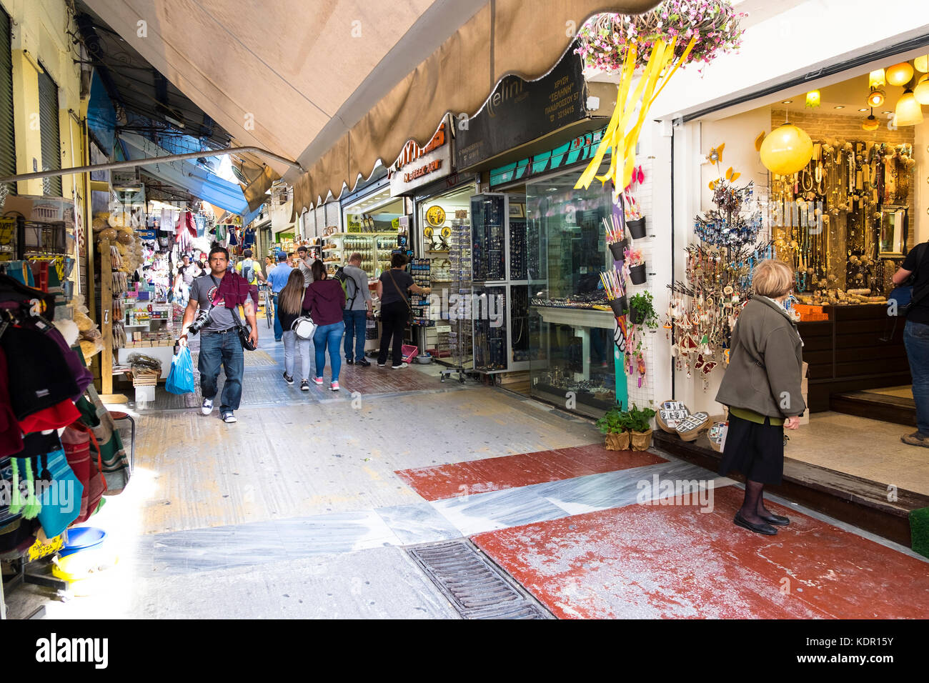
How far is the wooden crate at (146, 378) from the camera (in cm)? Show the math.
Edge pixels: (132, 380), (157, 379)
True size ~ 31.0 cm
Size in the image = sqrt((157 - 132)**2 + (380 - 379)**2) = 25 px
Focal length ~ 670 px
Depth = focal length * true size / size in the image = 670 * 31.0 / 25 = 830.8 cm
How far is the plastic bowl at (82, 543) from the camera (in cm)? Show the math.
Edge pixels: (58, 550), (105, 536)
True size ~ 27.4 cm
Size in the image = sqrt((105 - 58)**2 + (550 - 536)**2) = 49 px
Depth = focal length * true size / size in the image = 670 * 27.4 / 49 = 374.7 cm
